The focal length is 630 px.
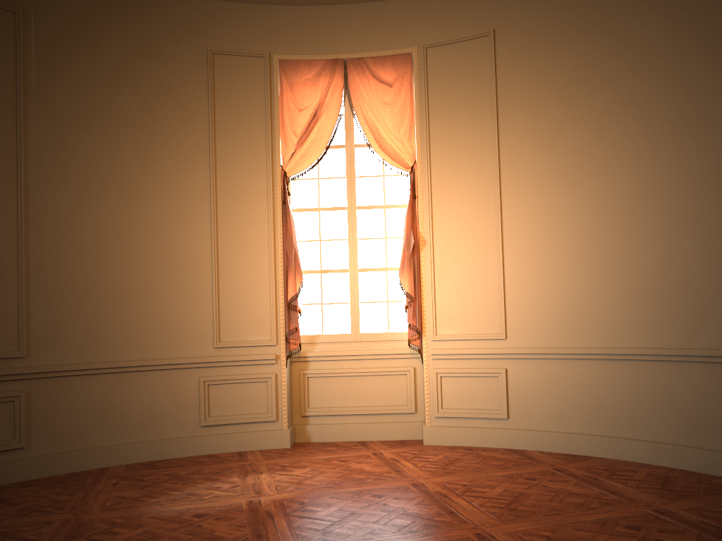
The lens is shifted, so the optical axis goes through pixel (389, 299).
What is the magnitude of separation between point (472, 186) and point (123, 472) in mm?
3880

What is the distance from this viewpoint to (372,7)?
6057mm

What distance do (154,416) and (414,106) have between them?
3728 millimetres

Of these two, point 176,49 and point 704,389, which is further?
point 176,49

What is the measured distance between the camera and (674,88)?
466 centimetres

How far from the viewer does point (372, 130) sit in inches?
235

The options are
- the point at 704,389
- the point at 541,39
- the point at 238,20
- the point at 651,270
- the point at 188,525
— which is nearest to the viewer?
the point at 188,525

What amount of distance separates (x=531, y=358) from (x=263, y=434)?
8.40 feet

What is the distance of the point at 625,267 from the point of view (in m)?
4.96

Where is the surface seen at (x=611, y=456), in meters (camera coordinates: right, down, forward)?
(1.78, 1.26, 5.01)

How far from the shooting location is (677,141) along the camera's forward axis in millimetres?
4644

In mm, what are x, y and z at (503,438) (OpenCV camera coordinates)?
(1005, 1236, 5549)

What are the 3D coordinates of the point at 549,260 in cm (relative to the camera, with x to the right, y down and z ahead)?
(138, -34, 539)

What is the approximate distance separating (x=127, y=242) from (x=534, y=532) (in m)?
4.15

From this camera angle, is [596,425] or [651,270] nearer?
[651,270]

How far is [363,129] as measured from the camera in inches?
238

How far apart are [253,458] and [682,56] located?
4703 millimetres

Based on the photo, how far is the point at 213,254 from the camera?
19.0 feet

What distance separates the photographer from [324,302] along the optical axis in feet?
20.3

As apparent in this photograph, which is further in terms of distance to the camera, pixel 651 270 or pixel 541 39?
pixel 541 39

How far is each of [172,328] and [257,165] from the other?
1.73m

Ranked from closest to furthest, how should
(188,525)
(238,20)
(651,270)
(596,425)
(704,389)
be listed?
(188,525) → (704,389) → (651,270) → (596,425) → (238,20)

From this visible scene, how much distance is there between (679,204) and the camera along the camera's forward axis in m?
4.64
